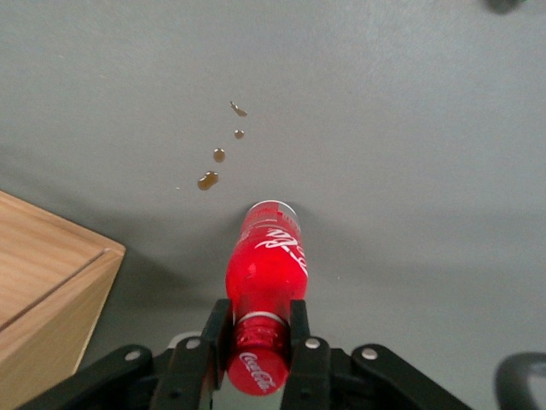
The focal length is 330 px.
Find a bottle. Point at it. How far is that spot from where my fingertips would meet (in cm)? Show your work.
Where the fingertips would meet: at (256, 318), depth ≈ 15.5 cm
Bottle: at (266, 273), depth ≈ 18.0 cm
Forward = object depth − fingertip depth = 18.0 − 15.5 = 2.5 cm
Right of the fingertips ≈ 0.4 cm
Down from the fingertips ≈ -1.6 cm
Distance = √(forward² + right² + down²) = √(2.5² + 0.4² + (-1.6)²) = 3.0 cm
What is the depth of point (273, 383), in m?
0.131
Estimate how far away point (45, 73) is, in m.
0.291
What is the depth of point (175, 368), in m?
0.097
